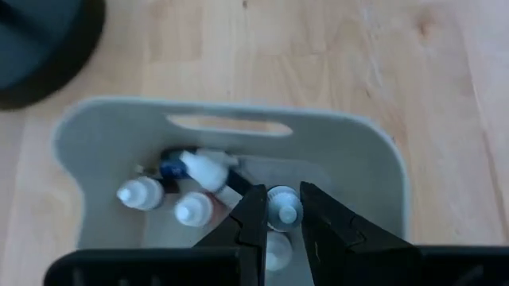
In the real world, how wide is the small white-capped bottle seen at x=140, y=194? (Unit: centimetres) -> 2.1
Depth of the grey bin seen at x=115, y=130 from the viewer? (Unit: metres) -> 0.116
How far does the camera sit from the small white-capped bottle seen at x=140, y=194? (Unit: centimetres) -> 13.2
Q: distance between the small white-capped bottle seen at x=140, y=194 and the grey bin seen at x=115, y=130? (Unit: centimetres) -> 3.6
